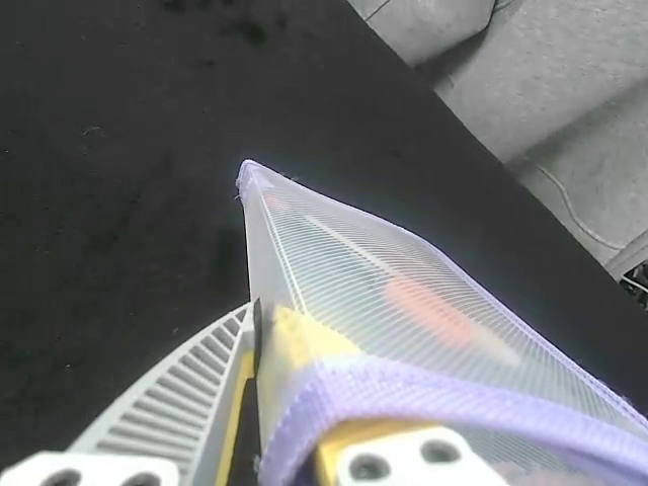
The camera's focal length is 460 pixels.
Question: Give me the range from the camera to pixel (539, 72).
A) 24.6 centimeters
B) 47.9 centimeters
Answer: B)

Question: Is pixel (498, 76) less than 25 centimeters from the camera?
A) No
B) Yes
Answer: A)

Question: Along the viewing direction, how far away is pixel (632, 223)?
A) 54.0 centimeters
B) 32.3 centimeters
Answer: A)

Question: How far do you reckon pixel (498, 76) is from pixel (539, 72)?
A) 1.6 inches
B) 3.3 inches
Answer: A)

